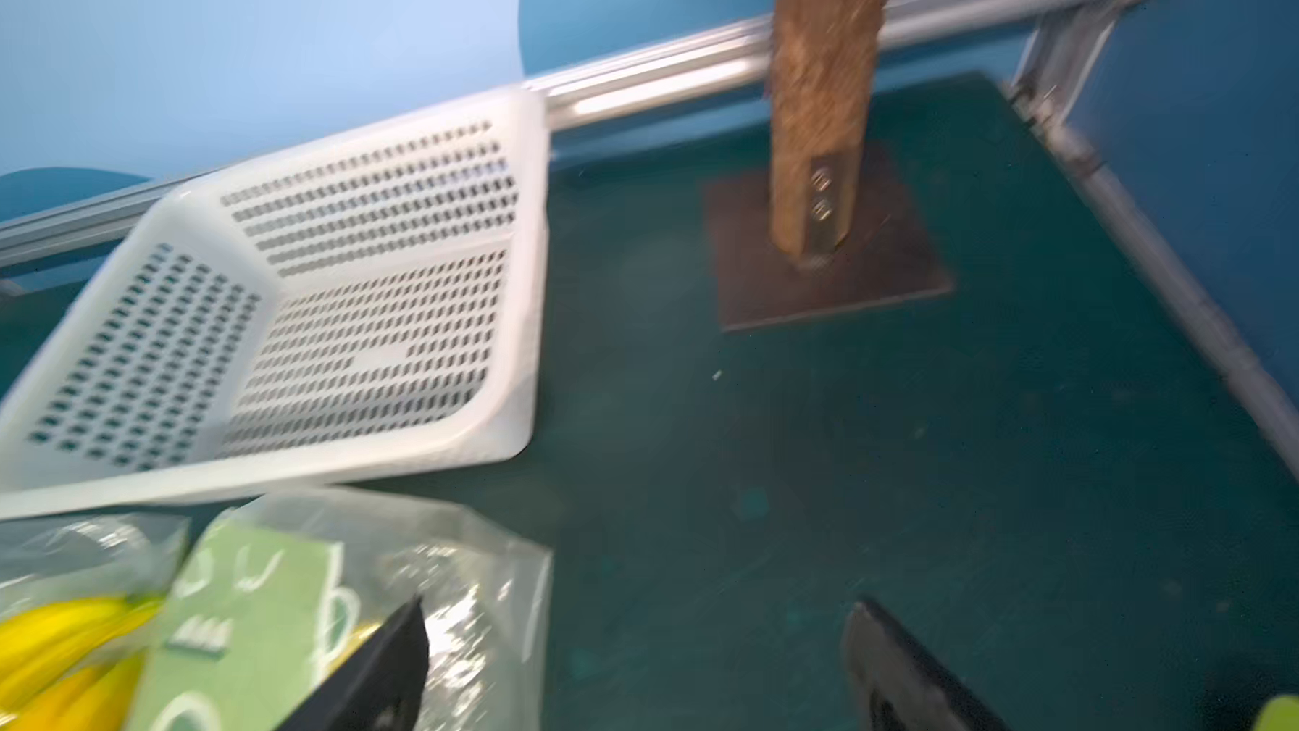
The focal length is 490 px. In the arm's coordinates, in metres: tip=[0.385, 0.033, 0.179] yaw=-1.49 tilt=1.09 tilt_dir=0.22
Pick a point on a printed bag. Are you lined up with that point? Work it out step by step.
Printed bag: at (261, 629)
Where the gripper would land if lowered straight down: (714, 698)
Gap right in the picture ≈ -0.192 m
Gap up in the picture ≈ 0.020 m
Picture right, in the arm's axes = (cos(yaw), sin(yaw)) = (cos(-1.49), sin(-1.49)) = (0.081, -0.997)
Picture up, in the arm's axes = (-sin(yaw), cos(yaw)) = (0.997, 0.081)
Move = gap right · picture right + gap up · picture up = -0.192 · (0.081, -0.997) + 0.020 · (0.997, 0.081) = (0.004, 0.193) m
Target = tip + move = (0.385, 0.033) + (0.004, 0.193) = (0.389, 0.226) m
Distance to move = √(0.004² + 0.193²) = 0.193 m
Lined up (within 0.02 m)? 0.193 ≥ 0.02, so no
